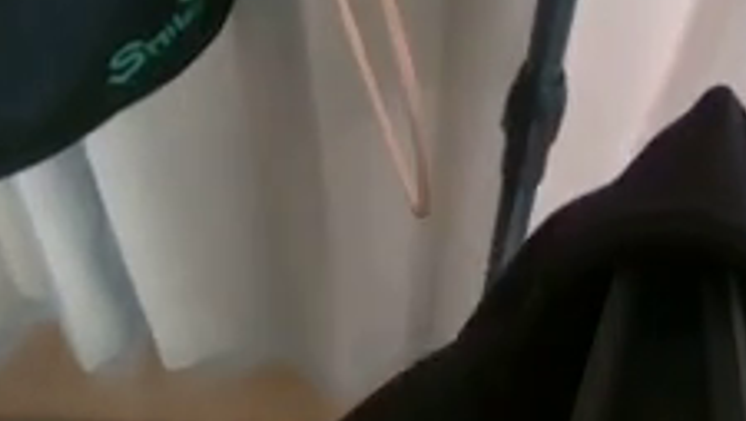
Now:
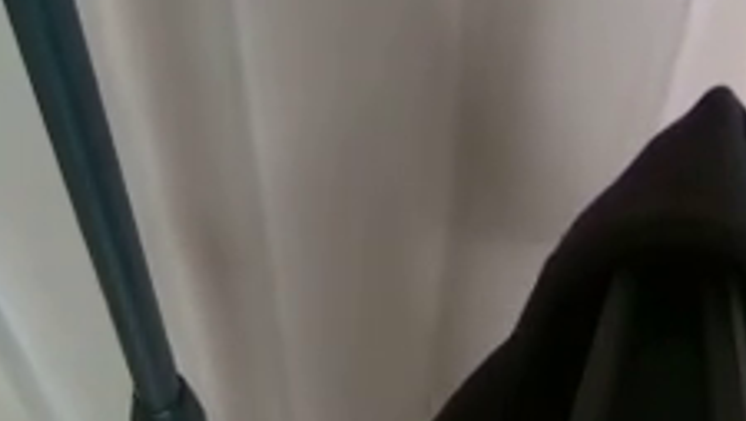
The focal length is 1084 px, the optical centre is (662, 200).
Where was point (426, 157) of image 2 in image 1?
out of view
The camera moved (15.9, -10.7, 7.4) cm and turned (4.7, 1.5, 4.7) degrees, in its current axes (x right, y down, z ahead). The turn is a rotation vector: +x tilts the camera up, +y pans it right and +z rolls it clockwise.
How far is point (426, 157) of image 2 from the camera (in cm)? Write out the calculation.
In image 1: out of view, so can't triangulate
Depth: about 77.2 cm
